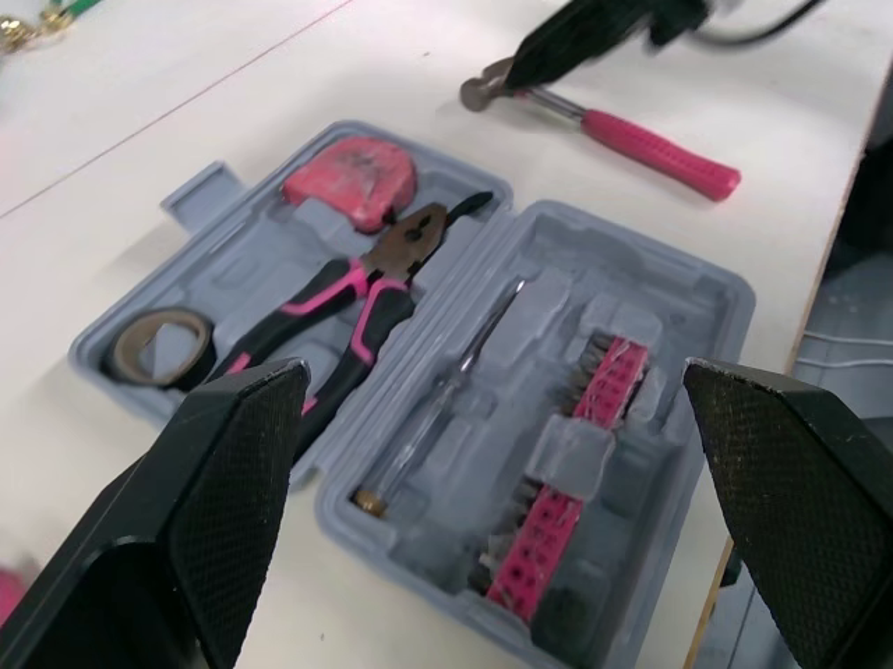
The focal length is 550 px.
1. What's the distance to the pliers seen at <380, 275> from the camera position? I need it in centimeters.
Estimated at 26.6 centimetres.
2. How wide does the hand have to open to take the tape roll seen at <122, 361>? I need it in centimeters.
About 4.6 centimetres.
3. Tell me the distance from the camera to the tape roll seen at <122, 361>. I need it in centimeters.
Roughly 23.7 centimetres.
